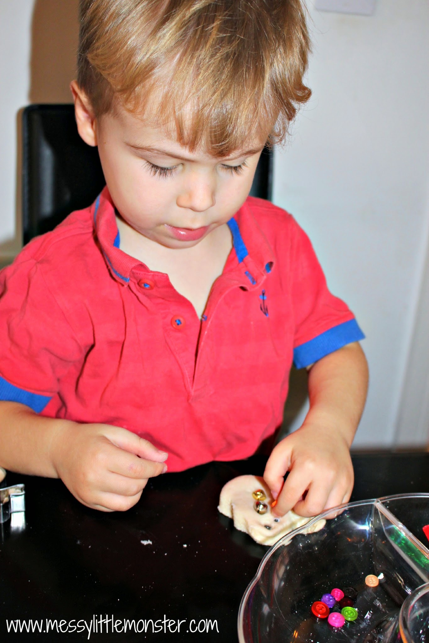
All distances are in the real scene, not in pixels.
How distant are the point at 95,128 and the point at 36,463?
36 centimetres

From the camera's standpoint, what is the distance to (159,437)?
2.48 feet

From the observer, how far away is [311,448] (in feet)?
2.10

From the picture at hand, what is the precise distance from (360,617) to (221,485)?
195 millimetres

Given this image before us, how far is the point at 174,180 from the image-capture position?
1.92ft

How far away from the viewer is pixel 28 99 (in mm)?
1050

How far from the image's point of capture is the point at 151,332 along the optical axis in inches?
27.8

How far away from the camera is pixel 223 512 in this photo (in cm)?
59

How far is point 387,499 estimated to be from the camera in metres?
0.57

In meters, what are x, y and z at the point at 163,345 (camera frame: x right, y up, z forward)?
(-0.06, -0.03, 0.71)

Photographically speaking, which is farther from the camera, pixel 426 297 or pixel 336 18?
pixel 426 297

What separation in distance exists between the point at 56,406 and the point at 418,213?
0.78 metres

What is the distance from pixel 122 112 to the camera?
0.57m

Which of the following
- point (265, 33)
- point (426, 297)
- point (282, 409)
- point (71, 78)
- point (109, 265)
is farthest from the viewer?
point (426, 297)

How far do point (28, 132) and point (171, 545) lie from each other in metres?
0.59

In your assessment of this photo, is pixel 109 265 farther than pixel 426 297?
No

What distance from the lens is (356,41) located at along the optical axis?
3.32ft

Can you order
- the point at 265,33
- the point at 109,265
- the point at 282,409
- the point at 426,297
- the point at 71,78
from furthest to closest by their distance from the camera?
the point at 426,297 > the point at 71,78 > the point at 282,409 > the point at 109,265 > the point at 265,33

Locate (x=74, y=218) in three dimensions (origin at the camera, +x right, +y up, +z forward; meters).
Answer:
(-0.17, 0.13, 0.75)

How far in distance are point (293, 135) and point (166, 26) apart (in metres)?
0.55

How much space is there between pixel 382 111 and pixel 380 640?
2.87 feet

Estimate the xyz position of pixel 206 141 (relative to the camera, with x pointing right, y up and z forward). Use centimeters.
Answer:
(-1, 16, 55)

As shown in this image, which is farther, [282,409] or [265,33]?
[282,409]
